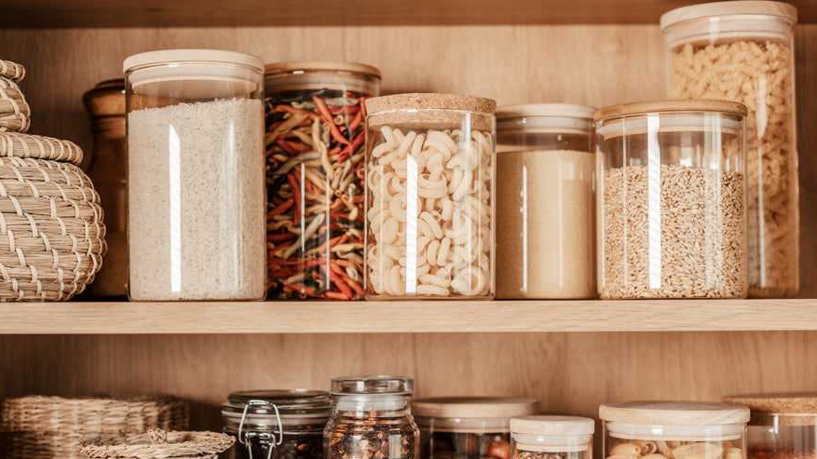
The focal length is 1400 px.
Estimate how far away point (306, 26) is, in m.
1.190
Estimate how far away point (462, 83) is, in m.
1.190
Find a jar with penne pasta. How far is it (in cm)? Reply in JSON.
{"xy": [429, 197], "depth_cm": 100.6}
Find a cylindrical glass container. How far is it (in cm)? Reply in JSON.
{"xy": [768, 95], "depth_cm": 106.6}
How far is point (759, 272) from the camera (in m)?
1.057
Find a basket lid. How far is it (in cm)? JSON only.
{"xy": [157, 444], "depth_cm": 101.5}
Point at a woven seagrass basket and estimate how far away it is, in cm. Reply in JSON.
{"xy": [60, 453], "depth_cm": 108.7}
